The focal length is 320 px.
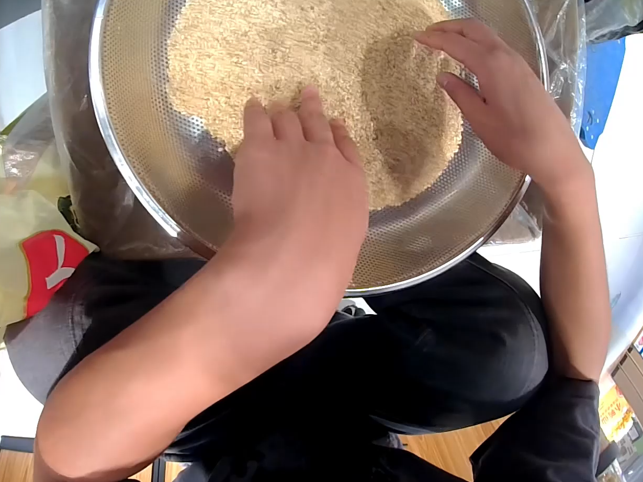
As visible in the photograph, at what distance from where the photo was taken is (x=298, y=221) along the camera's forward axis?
0.474 ft

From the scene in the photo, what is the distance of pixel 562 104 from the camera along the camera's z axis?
266 millimetres

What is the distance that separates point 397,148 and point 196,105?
0.19 meters

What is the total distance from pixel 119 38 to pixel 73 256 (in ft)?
0.52

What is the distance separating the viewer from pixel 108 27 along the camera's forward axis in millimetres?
138

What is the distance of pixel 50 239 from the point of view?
0.16 m

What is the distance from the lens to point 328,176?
17.2cm

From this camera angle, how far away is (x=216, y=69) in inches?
9.15

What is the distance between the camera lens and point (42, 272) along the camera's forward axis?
14.0 cm

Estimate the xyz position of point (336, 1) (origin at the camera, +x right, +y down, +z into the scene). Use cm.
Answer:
(2.2, -20.9, 22.2)

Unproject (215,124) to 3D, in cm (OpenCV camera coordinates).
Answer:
(-9.1, -10.4, 25.9)

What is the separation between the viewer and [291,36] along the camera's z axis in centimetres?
23.3

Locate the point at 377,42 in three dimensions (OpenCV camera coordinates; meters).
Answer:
(0.061, -0.190, 0.263)

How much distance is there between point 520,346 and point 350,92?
26.2 centimetres

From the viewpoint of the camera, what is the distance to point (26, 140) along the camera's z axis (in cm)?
25.9

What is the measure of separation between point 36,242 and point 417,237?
290 mm
